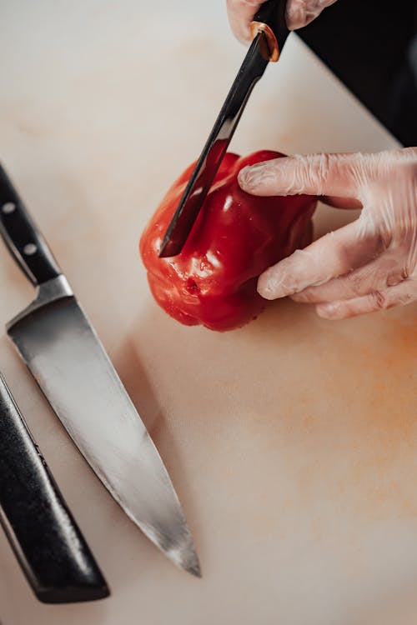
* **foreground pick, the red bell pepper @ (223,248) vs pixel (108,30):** the red bell pepper @ (223,248)
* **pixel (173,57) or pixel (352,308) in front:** pixel (352,308)
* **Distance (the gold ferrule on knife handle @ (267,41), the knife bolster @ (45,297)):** 7.3 inches
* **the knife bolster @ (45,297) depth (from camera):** 21.5 inches
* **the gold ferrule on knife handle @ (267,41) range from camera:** 20.3 inches
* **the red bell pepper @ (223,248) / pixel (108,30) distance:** 9.8 inches
